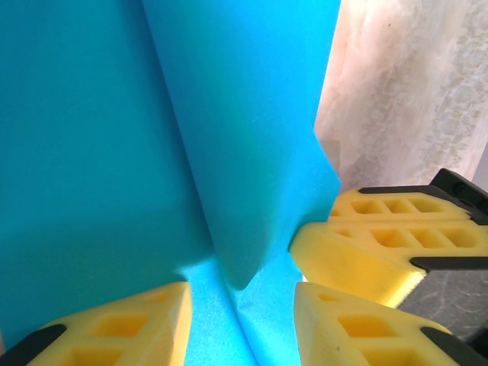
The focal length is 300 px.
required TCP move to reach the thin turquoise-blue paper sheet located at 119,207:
left by 3 cm, up by 4 cm, back by 1 cm
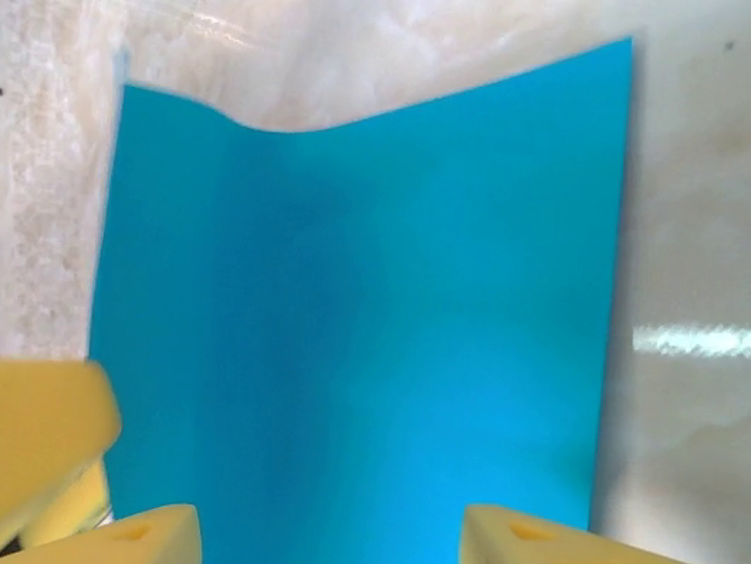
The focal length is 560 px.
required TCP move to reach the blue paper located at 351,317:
right by 1 cm, up by 1 cm, forward by 7 cm
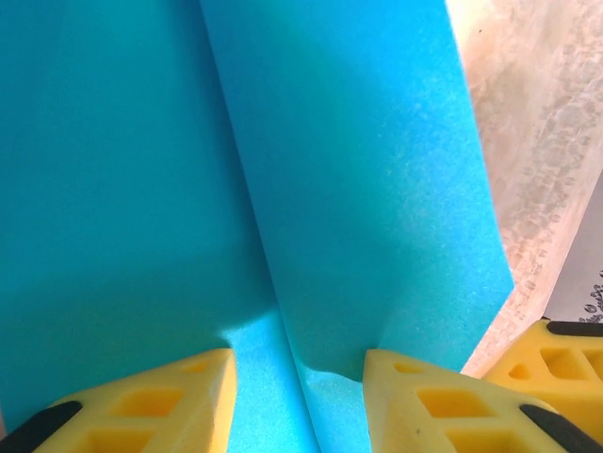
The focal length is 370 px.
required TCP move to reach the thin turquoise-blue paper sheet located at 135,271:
left by 3 cm, up by 4 cm, back by 1 cm
